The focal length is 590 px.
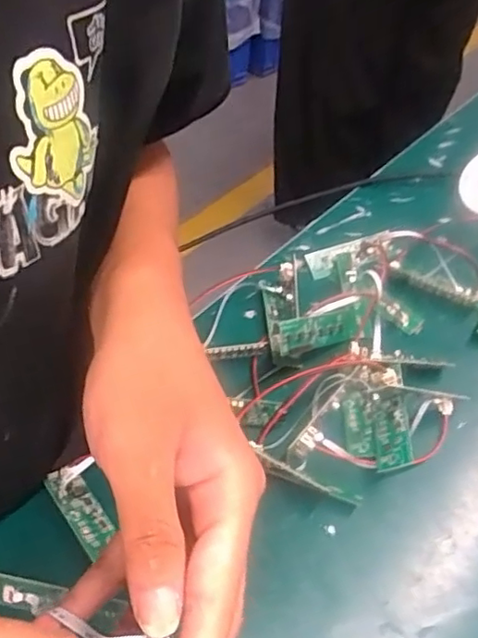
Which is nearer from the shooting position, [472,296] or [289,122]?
[472,296]

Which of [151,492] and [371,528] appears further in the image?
[371,528]

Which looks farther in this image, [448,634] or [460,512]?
[460,512]

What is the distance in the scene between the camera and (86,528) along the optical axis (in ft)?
1.043

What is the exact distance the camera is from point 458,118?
0.660 metres

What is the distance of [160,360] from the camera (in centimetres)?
21.3

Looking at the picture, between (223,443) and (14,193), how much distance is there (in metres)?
0.111

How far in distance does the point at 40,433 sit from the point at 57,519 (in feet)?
0.184

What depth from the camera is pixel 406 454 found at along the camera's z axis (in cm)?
34.2

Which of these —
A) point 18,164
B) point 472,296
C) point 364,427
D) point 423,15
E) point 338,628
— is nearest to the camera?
point 18,164

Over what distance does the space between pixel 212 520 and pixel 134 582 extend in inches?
1.26

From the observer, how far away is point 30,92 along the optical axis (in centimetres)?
20.5

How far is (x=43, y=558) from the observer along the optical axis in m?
0.305

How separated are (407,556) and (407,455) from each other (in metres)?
0.058

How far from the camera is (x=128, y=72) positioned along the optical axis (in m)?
0.242

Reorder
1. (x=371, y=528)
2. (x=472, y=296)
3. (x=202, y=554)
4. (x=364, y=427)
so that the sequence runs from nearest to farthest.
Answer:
(x=202, y=554)
(x=371, y=528)
(x=364, y=427)
(x=472, y=296)

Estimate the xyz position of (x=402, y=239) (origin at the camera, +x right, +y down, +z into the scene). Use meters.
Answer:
(0.130, -0.060, 0.493)

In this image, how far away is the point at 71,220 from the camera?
0.790 ft

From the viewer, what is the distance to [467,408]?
0.395 meters

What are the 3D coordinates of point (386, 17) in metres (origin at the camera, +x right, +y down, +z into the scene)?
(0.257, -0.517, 1.153)

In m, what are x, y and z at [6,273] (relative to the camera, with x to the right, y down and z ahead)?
(-0.085, -0.015, 0.221)

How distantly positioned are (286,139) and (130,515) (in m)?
1.164

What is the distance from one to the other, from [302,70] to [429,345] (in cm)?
89.7
